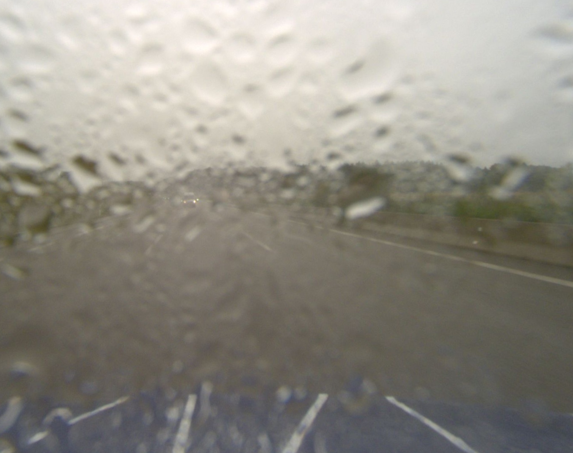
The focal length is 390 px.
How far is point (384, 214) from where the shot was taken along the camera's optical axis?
53.0 ft

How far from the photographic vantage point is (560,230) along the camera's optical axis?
30.8 feet

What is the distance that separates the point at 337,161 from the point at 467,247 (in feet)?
30.2

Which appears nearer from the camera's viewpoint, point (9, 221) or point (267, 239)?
point (267, 239)

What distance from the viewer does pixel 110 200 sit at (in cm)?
5006

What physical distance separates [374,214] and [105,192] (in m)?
48.5

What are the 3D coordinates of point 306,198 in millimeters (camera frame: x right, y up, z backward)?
(975, 1922, -26654)

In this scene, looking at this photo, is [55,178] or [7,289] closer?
[7,289]

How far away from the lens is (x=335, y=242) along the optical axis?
13.6 metres

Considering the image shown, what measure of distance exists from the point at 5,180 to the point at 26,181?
15.0 ft

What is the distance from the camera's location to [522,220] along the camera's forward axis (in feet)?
34.0

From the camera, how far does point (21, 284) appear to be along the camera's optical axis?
22.6 feet

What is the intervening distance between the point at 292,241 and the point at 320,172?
11.0 meters

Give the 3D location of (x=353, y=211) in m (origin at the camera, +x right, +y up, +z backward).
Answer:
(2.92, 0.75, -19.93)

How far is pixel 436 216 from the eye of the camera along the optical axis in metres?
13.6

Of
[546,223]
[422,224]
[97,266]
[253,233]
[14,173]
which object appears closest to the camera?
[97,266]

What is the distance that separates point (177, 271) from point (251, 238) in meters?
7.13

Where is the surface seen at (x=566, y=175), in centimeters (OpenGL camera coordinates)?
(2365, 478, -4100)

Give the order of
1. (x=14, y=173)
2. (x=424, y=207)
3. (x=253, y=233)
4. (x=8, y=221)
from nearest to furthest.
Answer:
(x=424, y=207) < (x=253, y=233) < (x=8, y=221) < (x=14, y=173)

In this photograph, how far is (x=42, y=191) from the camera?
3281 cm

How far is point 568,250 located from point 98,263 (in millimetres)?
10126

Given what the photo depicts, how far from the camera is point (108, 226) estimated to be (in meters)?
22.0

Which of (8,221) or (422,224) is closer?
(422,224)
